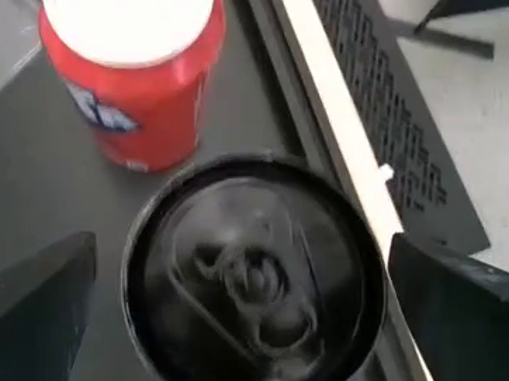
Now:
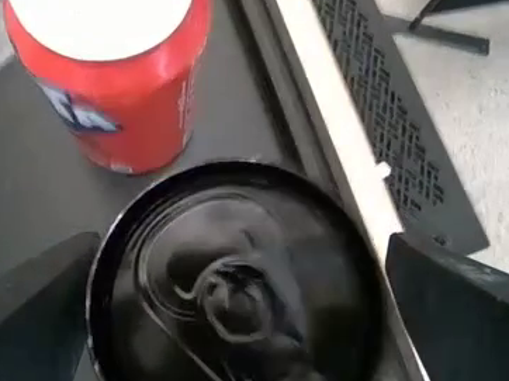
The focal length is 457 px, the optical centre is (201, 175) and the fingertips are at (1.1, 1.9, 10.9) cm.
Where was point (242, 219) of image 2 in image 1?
[256, 208]
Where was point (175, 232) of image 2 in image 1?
[198, 218]
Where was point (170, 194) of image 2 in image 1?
[191, 185]
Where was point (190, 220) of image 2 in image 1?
[211, 208]
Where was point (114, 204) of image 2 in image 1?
[129, 199]
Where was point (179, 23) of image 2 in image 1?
[198, 34]
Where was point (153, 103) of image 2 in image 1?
[171, 105]
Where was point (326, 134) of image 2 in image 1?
[330, 134]
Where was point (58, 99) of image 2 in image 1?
[84, 100]
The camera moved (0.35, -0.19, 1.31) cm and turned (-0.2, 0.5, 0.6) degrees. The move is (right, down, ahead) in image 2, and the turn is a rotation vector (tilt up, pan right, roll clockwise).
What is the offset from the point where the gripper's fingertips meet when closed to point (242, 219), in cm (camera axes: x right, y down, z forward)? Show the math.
Match in image 1: (256, 208)
Lens distortion: small
With the camera's turn undone = (256, 208) rotated by (0.2, -0.5, -0.6) degrees = (252, 206)
Shift in y = 206 - 219 = -13 px
Pixels from centre = 206 - 175 = 31 px
Depth = (focal length * move down - pixels from centre * move ahead) / shift = (457 * (-0.19) - 31 * 1.31) / (-13) = (-86.83 - 40.61) / (-13) = -127.44 / (-13) = 9.8 cm
Right of the camera = (x - centre x) * depth / focal length = (242 - 201) * 9.8 / 457 = 0.9 cm
Down from the camera = (y - centre y) * depth / focal length = (219 - 175) * 9.8 / 457 = 0.9 cm
From the fingertips = (right, down, depth) - fingertips = (0.9, 0.9, 9.8) - (1.1, 1.9, 10.9) = (-0.2, -1.0, -1.1) cm
Would the fingertips close on that exact spot? maybe
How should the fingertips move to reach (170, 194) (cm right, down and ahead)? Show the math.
Match in image 1: (191, 185)
Lens distortion: small
With the camera's turn undone = (191, 185) rotated by (0.2, -0.5, -0.6) degrees = (187, 184)
Shift in x = 187 - 170 = 17 px
Pixels from centre = 187 - 201 = -14 px
Depth = (focal length * move right - pixels from centre * move ahead) / shift = (457 * 0.35 - (-14) * 1.31) / 17 = (159.95 - (-18.34)) / 17 = 178.29 / 17 = 10.5 cm
Right of the camera = (x - centre x) * depth / focal length = (170 - 201) * 10.5 / 457 = -0.7 cm
Down from the camera = (y - centre y) * depth / focal length = (194 - 175) * 10.5 / 457 = 0.4 cm
From the fingertips = (right, down, depth) - fingertips = (-0.7, 0.4, 10.5) - (1.1, 1.9, 10.9) = (-1.8, -1.5, -0.4) cm
Would the fingertips close on that exact spot? maybe
